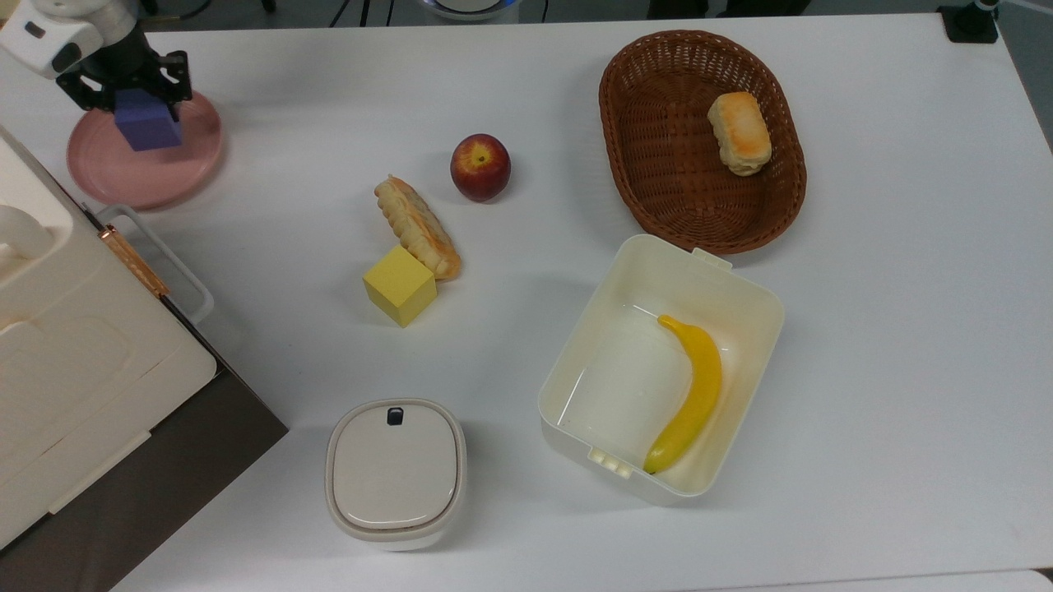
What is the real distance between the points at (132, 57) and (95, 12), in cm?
8.1
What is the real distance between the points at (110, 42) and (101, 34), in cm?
1.3
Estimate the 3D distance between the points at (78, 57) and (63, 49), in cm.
2.1
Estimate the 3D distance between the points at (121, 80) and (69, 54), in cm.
11.9
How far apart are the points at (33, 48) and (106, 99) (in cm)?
14.9
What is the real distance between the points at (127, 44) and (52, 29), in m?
0.074
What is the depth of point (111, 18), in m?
0.720
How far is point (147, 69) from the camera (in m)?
0.826
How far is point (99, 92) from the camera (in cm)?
86.6
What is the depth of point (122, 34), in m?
0.744
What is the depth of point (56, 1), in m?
0.680
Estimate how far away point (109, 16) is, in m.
0.716
